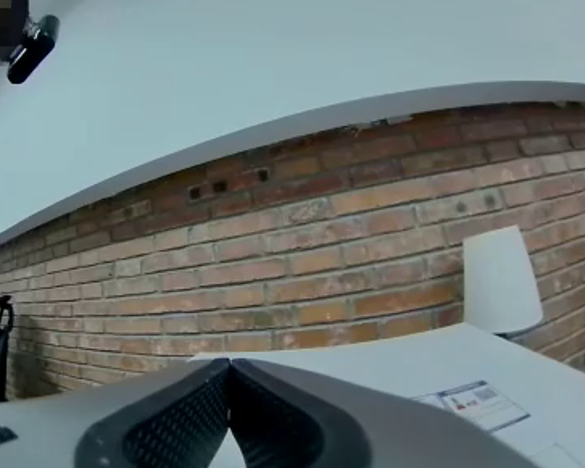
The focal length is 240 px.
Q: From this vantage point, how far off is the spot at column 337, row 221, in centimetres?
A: 57.9 cm.
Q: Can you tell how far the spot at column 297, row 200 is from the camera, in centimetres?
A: 59.4 cm.
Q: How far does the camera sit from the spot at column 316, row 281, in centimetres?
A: 56.4 cm.
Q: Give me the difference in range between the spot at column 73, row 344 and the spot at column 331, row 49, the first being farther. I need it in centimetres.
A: 12.6 cm.
